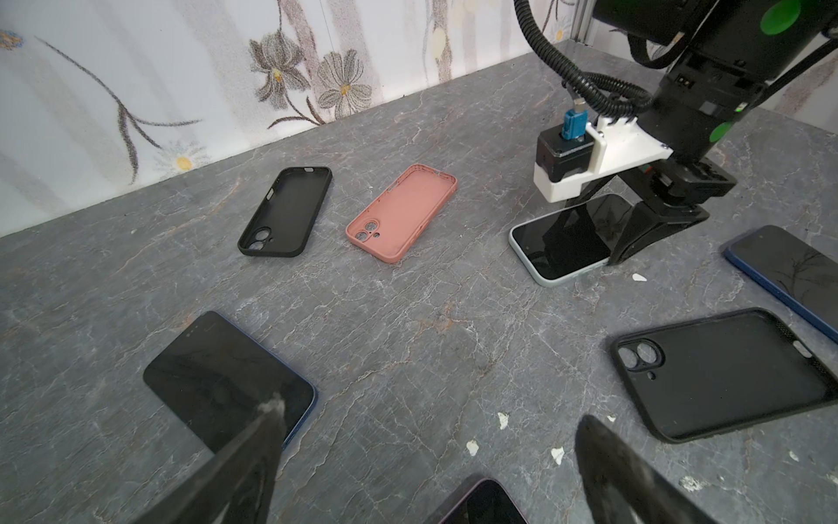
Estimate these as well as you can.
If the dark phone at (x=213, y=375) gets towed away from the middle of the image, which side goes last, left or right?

right

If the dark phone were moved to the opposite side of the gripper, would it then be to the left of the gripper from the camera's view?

no

